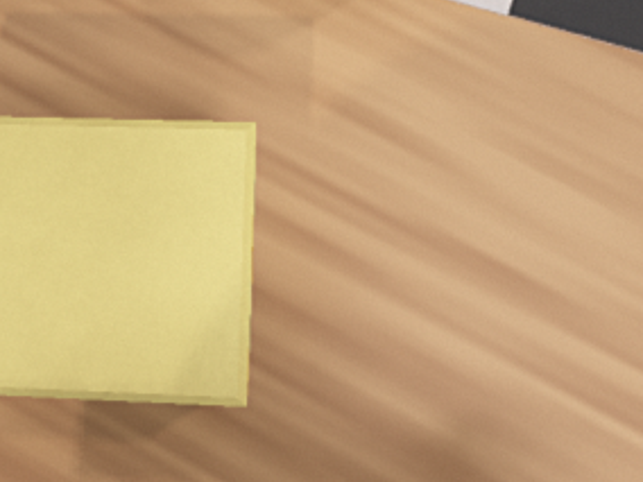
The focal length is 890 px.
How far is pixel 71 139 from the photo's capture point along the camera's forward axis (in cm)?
10.8

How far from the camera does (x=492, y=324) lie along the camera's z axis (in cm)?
15.0

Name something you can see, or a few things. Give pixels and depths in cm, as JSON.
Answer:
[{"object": "block", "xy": [57, 259], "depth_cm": 10.7}]

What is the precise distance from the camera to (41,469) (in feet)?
0.468

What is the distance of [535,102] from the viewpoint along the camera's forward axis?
152mm

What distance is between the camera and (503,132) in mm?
151
